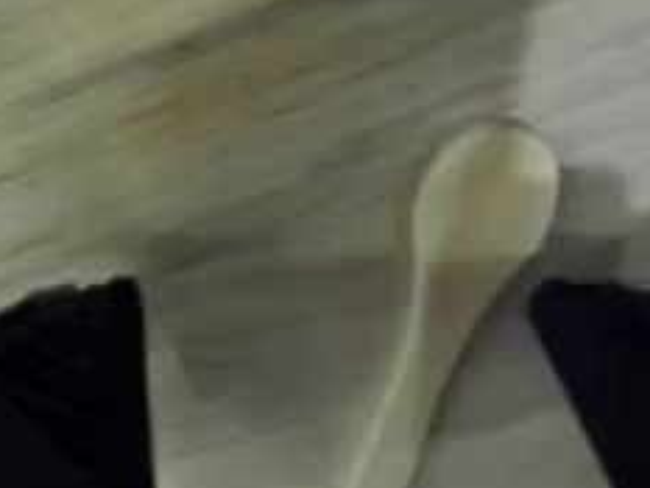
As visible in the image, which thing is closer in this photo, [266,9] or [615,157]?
[266,9]

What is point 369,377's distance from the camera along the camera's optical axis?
226 millimetres

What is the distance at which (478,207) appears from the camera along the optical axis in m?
0.209

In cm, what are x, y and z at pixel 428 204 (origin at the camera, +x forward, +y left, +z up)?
(20.8, -1.9, 0.8)

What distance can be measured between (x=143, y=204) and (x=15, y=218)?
1.05 inches

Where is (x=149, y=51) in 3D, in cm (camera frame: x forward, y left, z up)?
(18.8, 3.3, 3.6)

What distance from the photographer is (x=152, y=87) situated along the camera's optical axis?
0.191 m

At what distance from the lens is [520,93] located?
0.200 m

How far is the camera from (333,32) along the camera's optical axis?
191 millimetres

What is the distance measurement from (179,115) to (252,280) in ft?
0.127

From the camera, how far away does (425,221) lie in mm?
210

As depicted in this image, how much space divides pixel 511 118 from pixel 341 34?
0.119 ft

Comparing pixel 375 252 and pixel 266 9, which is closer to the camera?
pixel 266 9

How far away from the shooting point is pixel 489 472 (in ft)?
0.786

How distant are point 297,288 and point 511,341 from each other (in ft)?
0.152

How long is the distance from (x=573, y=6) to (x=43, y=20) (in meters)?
0.095

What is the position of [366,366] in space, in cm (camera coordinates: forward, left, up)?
(22.4, -0.8, -2.6)

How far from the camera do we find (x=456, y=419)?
23.3 cm

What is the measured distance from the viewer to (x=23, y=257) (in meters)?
0.204
